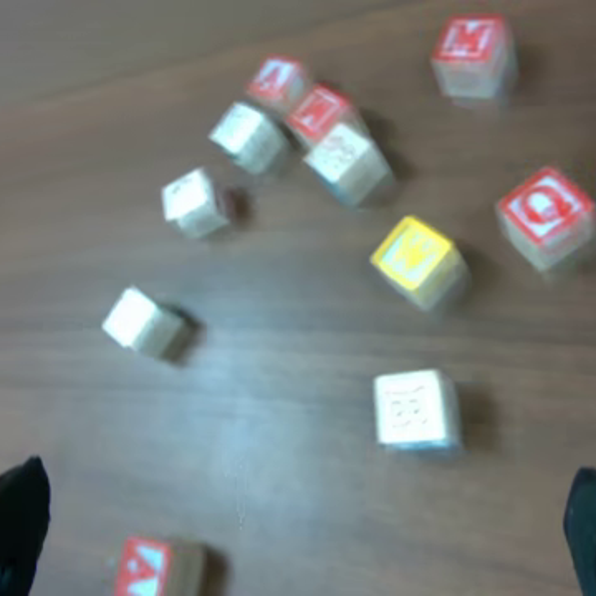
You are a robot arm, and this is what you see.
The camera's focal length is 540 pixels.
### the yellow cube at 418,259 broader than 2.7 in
No

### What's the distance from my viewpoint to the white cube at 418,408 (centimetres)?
About 23.0 cm

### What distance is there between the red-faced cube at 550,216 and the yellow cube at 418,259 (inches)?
About 2.4 in

